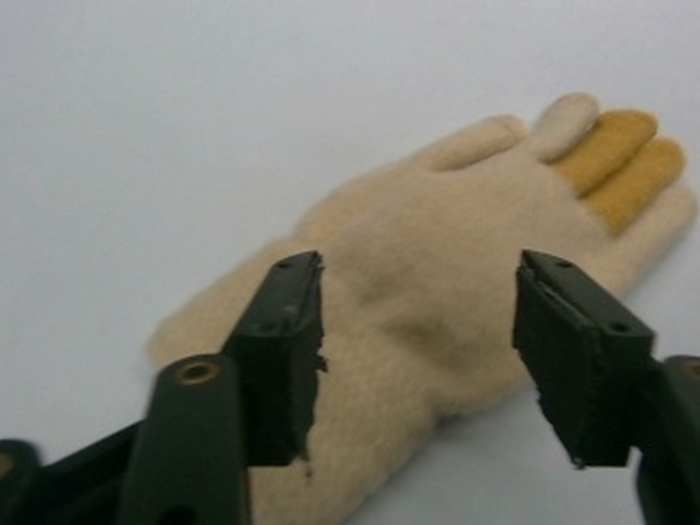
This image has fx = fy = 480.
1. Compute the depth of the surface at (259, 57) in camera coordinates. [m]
0.234 metres
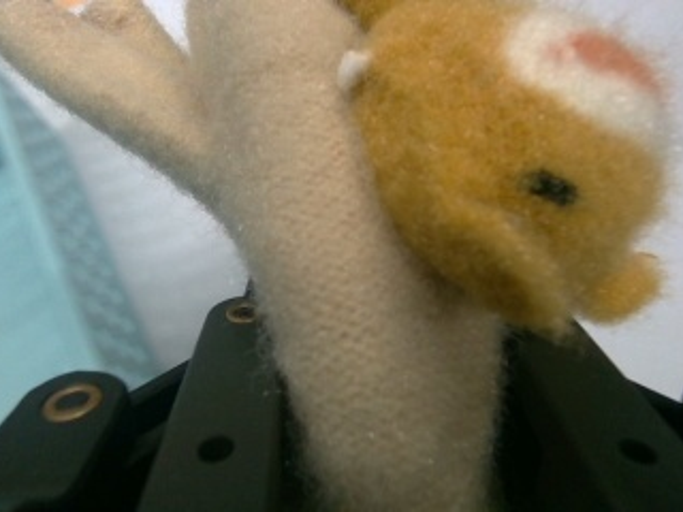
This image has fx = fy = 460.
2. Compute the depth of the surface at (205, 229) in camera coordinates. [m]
0.240 metres
